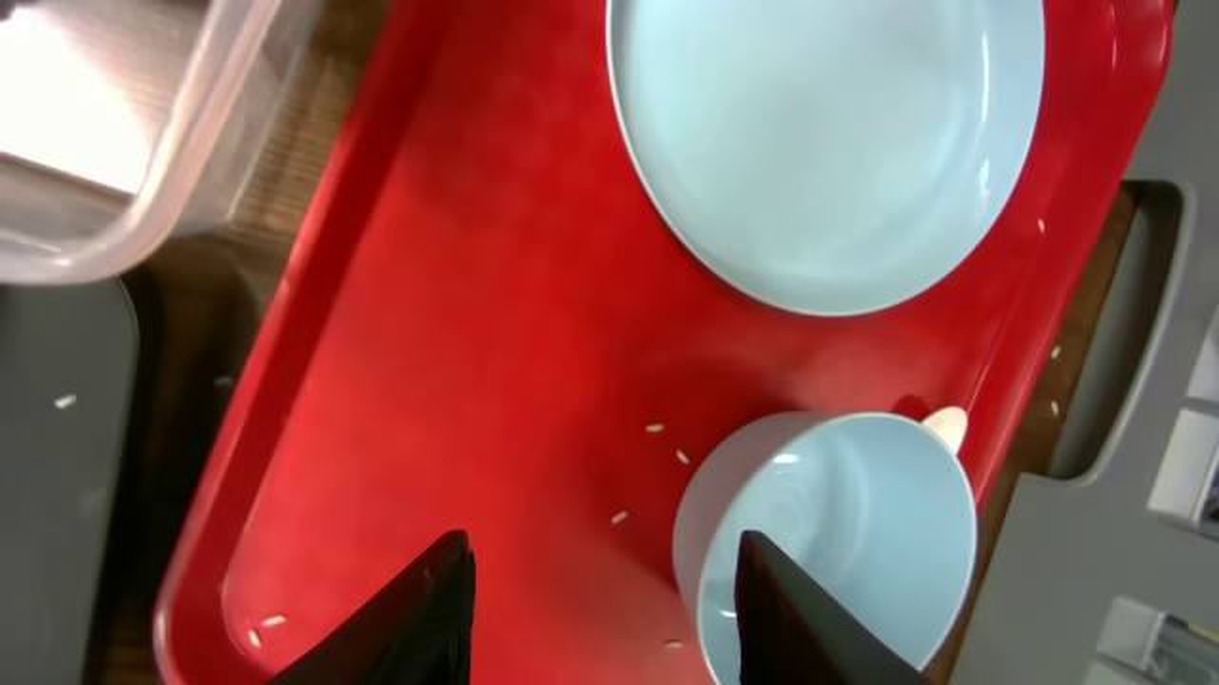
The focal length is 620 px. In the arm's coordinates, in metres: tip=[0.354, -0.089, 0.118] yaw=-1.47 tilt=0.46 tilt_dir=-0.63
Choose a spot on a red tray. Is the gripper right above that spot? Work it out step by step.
Red tray: pixel (501, 326)
Where the gripper would land: (493, 399)
Offset right in the image ~ 0.004 m
Offset up in the image ~ 0.026 m
Image right, in the arm's axes = (cos(yaw), sin(yaw)) = (cos(-1.47), sin(-1.47)) = (0.101, -0.995)
Image up, in the arm's axes = (-sin(yaw), cos(yaw)) = (0.995, 0.101)
Move = offset right * image right + offset up * image up = 0.004 * (0.101, -0.995) + 0.026 * (0.995, 0.101) = (0.026, -0.001) m
Target = tip + move = (0.354, -0.089) + (0.026, -0.001) = (0.380, -0.090) m
Distance to move = sqrt(0.026**2 + (-0.001)**2) = 0.026 m
Lined up (within 0.02 m)? 0.026 >= 0.02, so no
